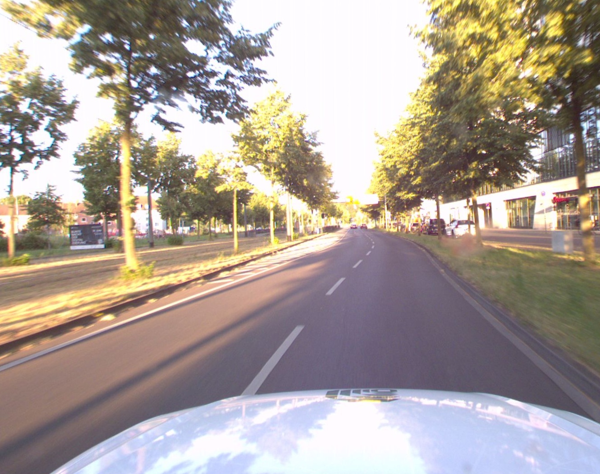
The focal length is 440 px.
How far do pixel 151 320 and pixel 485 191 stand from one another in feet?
202

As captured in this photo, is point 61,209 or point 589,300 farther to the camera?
point 61,209

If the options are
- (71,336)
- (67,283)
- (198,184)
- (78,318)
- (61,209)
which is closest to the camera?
(71,336)

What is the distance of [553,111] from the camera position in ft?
40.7

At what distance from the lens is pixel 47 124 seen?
978 inches

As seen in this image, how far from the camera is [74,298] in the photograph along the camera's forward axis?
8873 mm

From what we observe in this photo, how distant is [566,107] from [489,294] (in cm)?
619

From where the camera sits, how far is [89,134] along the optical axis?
3228 cm

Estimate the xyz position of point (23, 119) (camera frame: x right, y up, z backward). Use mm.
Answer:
(-13104, 5625, -22971)

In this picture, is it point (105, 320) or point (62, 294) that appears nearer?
point (105, 320)

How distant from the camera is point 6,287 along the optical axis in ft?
41.6

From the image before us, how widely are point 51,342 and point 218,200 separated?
55851mm

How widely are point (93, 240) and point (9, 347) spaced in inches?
1864

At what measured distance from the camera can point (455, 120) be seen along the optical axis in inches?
381

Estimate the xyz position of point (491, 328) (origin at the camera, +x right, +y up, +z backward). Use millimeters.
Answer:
(2679, -1262, -5861)

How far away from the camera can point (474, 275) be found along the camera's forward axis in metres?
9.38

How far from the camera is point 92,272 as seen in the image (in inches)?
616

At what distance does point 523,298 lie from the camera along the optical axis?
647cm

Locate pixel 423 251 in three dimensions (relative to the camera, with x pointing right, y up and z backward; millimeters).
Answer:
(6317, -710, -21633)

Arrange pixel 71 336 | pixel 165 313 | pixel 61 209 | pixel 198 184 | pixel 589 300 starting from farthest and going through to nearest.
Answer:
pixel 198 184 → pixel 61 209 → pixel 165 313 → pixel 71 336 → pixel 589 300

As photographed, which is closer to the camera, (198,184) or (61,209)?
(61,209)

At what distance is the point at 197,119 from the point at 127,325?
8241 mm

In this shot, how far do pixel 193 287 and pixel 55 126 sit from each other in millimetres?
17488
